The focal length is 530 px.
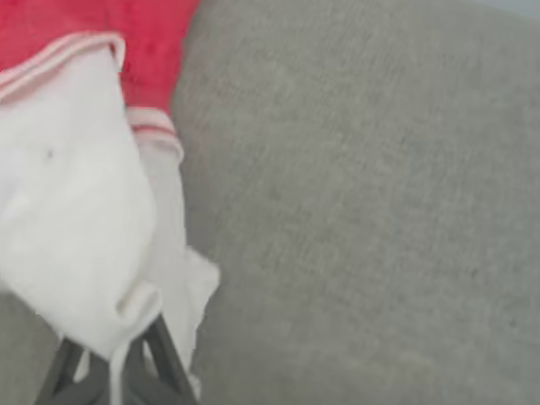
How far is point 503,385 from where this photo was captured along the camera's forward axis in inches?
7.19

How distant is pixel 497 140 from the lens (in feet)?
0.76

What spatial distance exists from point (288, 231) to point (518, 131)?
10.3cm

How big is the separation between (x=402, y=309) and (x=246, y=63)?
0.11 m

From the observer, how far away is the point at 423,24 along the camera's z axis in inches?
10.30

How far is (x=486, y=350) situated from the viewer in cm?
18.7

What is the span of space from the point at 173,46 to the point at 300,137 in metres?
0.06

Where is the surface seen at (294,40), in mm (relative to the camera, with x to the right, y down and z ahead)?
(9, -67, 239)

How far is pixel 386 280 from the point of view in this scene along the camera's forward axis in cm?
19.0

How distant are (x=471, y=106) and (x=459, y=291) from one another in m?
0.08

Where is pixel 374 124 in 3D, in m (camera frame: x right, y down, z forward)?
(0.037, -0.029, 0.223)

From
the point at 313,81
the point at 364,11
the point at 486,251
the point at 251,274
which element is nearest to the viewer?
the point at 251,274

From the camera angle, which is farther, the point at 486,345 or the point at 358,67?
the point at 358,67

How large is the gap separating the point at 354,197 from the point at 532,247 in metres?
0.06

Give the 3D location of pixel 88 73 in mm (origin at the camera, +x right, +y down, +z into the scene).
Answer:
(-43, -32, 127)

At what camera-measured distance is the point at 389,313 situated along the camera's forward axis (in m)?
0.18

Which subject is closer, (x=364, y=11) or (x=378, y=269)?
(x=378, y=269)

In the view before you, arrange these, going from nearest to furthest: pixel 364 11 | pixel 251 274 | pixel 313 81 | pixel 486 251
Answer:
pixel 251 274 < pixel 486 251 < pixel 313 81 < pixel 364 11

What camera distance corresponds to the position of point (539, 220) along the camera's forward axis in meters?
0.22

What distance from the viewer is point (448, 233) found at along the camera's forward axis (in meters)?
0.20

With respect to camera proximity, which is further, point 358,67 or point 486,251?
point 358,67

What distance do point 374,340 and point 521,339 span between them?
1.78 inches

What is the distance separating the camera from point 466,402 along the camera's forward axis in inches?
6.98
